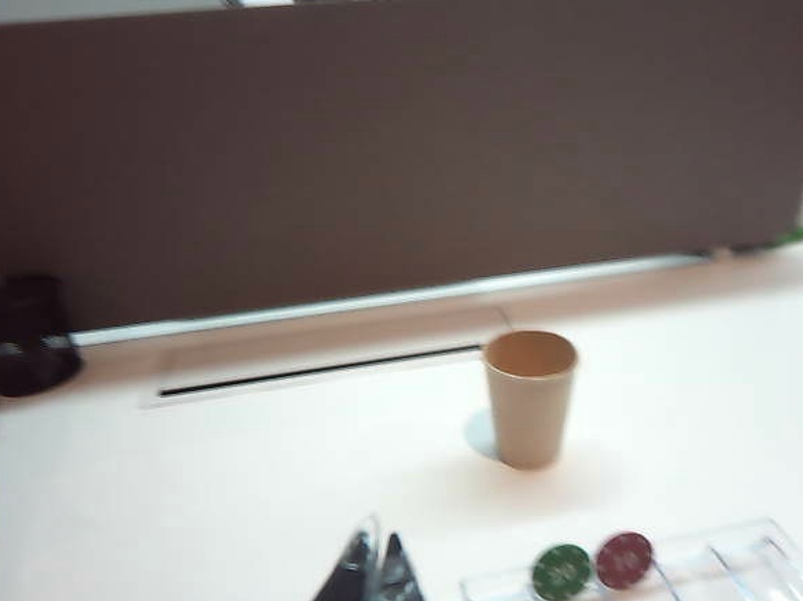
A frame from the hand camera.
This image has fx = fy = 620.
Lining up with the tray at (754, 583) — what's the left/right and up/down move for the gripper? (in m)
0.202 to the right, 0.253 down

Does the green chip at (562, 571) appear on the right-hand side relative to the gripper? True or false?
True

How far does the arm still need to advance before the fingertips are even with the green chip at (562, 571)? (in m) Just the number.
0.187

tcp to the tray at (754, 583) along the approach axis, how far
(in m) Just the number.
0.190

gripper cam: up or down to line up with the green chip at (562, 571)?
down

